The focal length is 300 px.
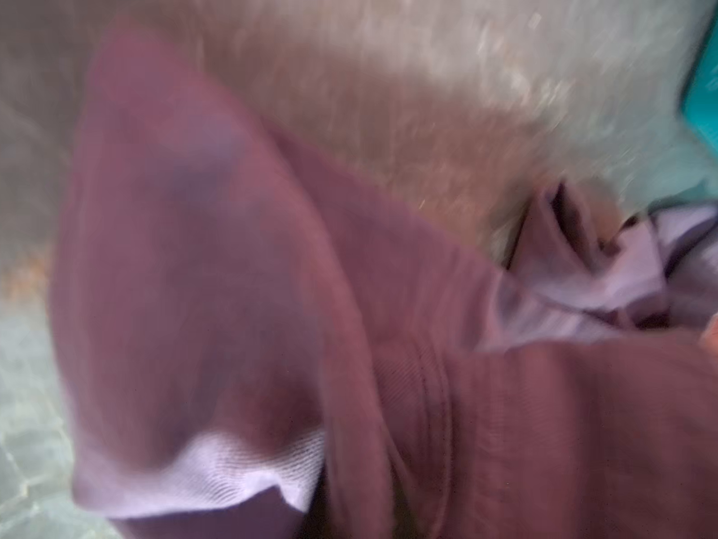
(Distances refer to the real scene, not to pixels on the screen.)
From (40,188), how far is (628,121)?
328 millimetres

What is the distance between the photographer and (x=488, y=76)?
15.2 centimetres

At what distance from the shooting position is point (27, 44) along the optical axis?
0.080 m

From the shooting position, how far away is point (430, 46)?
0.133 meters

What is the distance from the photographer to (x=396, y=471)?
2.84 inches

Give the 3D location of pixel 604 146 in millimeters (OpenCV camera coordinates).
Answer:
(173, -82, 214)

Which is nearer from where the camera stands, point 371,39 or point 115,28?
point 115,28

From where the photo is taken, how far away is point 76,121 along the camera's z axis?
8.8 centimetres

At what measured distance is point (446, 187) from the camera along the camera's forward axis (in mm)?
158

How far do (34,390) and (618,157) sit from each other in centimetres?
34.9

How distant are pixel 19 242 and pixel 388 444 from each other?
4.72 inches

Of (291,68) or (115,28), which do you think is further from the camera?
(291,68)

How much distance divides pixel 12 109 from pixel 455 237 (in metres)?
0.175

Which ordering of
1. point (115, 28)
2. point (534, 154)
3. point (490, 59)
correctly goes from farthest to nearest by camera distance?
point (534, 154) > point (490, 59) > point (115, 28)

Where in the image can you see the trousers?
[209,280]

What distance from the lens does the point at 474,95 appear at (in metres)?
0.151

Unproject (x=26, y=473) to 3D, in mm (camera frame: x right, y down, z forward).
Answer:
(-117, 67, 106)

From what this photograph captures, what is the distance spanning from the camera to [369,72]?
12.4cm
